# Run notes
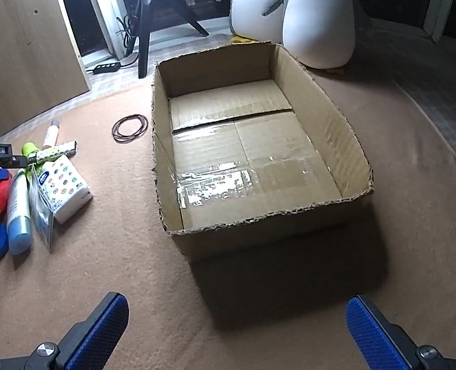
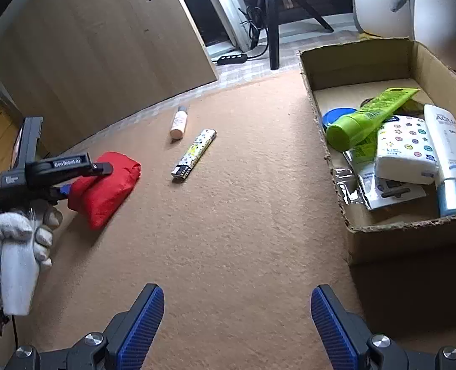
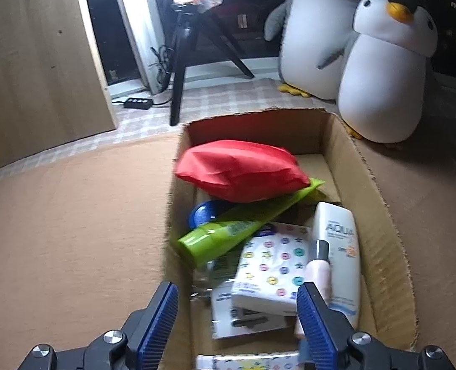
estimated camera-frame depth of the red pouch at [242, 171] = 19.9 cm
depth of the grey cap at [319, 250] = 18.0 cm
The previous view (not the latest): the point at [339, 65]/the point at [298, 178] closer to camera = the point at [298, 178]
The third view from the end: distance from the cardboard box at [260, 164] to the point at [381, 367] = 22.7 cm
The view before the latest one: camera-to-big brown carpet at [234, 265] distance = 22.8 cm
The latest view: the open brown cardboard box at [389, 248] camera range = 16.9 cm
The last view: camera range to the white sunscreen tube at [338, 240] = 19.7 cm
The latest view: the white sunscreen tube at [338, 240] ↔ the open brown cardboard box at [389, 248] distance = 4.4 cm
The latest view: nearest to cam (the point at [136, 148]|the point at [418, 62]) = the point at [418, 62]
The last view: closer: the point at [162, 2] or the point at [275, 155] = the point at [275, 155]
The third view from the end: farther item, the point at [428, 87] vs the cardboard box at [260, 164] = the point at [428, 87]
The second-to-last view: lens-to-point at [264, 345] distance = 17.2 cm
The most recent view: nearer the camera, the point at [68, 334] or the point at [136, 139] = the point at [68, 334]
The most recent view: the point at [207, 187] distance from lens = 20.3 cm
